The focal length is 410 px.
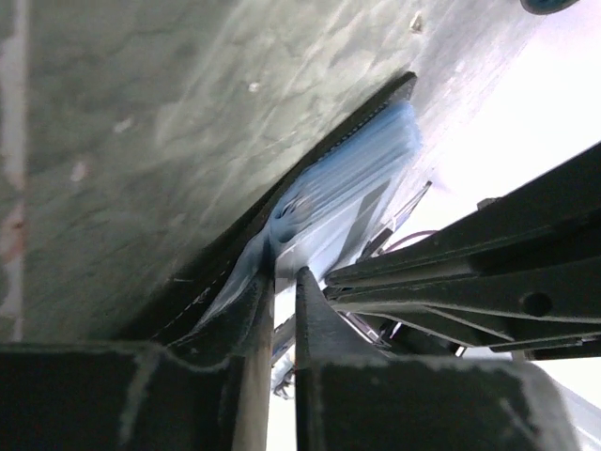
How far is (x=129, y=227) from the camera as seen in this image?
75 mm

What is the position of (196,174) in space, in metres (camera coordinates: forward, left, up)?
(0.082, 0.021, 0.010)

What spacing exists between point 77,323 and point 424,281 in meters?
0.123

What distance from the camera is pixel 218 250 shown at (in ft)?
0.384

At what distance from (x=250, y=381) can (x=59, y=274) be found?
0.043 metres

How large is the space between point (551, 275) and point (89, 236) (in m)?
0.133

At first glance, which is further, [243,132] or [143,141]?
[243,132]

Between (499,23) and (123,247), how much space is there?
0.265 metres

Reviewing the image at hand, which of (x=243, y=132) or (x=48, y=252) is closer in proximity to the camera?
(x=48, y=252)

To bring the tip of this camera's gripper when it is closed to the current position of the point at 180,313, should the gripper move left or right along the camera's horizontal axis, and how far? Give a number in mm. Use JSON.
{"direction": "left", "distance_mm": 32}

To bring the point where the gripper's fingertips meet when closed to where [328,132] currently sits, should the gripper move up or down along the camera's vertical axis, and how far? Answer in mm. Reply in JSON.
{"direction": "up", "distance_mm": 48}

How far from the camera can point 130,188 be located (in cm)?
6.9

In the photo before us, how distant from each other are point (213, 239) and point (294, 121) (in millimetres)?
38

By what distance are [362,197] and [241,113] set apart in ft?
0.237

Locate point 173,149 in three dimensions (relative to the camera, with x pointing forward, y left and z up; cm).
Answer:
(7.1, 2.2, 1.3)

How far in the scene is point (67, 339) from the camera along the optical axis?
83mm

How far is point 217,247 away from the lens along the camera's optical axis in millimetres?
115

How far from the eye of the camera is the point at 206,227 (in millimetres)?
101

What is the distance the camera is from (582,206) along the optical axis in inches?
5.04

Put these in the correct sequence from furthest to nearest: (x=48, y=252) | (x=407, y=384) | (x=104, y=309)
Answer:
(x=104, y=309) → (x=48, y=252) → (x=407, y=384)

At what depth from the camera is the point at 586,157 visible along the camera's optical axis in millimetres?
130

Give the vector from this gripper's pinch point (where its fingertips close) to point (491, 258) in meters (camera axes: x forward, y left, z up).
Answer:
(0.001, -0.076, 0.006)

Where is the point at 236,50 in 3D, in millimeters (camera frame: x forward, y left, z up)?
(68, 11, 29)

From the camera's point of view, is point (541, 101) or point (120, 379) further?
point (541, 101)

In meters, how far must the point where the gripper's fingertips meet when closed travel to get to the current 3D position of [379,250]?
0.400

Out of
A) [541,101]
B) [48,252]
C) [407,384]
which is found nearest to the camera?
[407,384]

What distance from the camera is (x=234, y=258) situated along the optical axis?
0.127 metres
